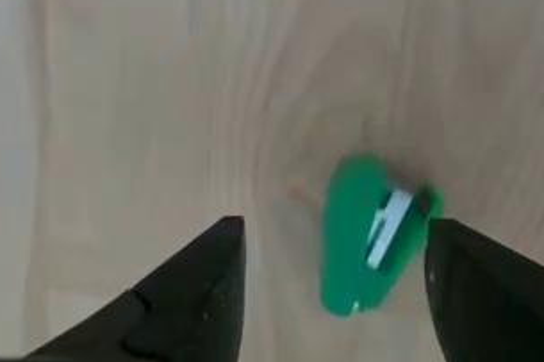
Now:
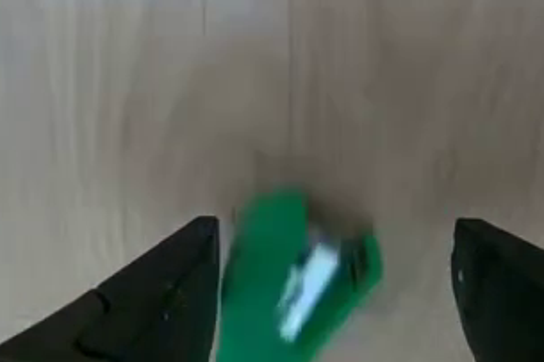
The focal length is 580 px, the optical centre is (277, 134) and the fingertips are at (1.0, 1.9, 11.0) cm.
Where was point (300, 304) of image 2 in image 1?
[383, 240]
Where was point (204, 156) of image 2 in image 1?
[325, 121]
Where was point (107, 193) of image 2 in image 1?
[246, 145]
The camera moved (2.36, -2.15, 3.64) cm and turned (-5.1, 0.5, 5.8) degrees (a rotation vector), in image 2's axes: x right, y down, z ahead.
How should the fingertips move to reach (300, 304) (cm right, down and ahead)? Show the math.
In image 1: (383, 240)
Lens distortion: small
Without the rotation = (383, 240) rotated by (5.1, -0.5, -5.8) degrees = (384, 177)
Shift in y = 177 - 304 = -127 px
Pixels from centre = 177 - 134 = 43 px
Depth = (focal length * move down - pixels from centre * move ahead) / shift = (580 * (-2.15) - 43 * 3.64) / (-127) = (-1247 - 156.52) / (-127) = -1403.52 / (-127) = 11.1 cm
Right of the camera = (x - centre x) * depth / focal length = (300 - 277) * 11.1 / 580 = 0.4 cm
Down from the camera = (y - centre y) * depth / focal length = (304 - 134) * 11.1 / 580 = 3.3 cm
Offset = (right, down, depth) - fingertips = (0.4, 3.3, 11.1) - (1.0, 1.9, 11.0) = (-0.6, 1.4, 0.1) cm
Between the fingers? maybe
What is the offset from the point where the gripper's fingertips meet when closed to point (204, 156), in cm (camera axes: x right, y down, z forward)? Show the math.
In image 1: (325, 121)
Lens distortion: small
Without the rotation = (325, 121) rotated by (5.1, -0.5, -5.8) degrees = (316, 65)
Shift in x = 316 - 204 = 112 px
Pixels from centre = 316 - 277 = 39 px
Depth = (focal length * move right - pixels from centre * move ahead) / shift = (580 * 2.36 - 39 * 3.64) / 112 = (1368.8 - 141.96) / 112 = 1226.84 / 112 = 11.0 cm
Right of the camera = (x - centre x) * depth / focal length = (204 - 277) * 11.0 / 580 = -1.4 cm
Down from the camera = (y - centre y) * depth / focal length = (156 - 134) * 11.0 / 580 = 0.4 cm
Offset = (right, down, depth) - fingertips = (-1.4, 0.4, 11.0) - (1.0, 1.9, 11.0) = (-2.4, -1.5, 0.0) cm
Between the fingers? maybe
